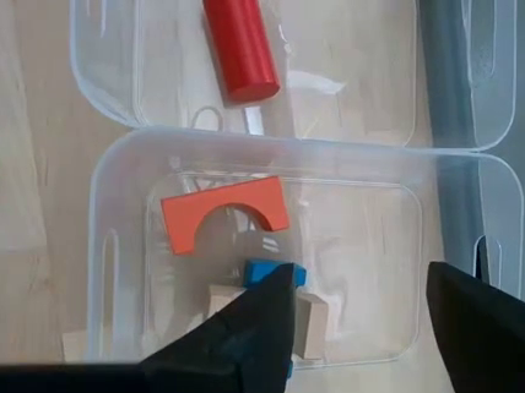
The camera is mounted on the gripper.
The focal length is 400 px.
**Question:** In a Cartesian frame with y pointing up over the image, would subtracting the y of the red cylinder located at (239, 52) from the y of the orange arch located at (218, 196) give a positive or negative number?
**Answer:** negative

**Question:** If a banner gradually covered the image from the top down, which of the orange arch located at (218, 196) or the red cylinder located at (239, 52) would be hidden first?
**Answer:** the red cylinder

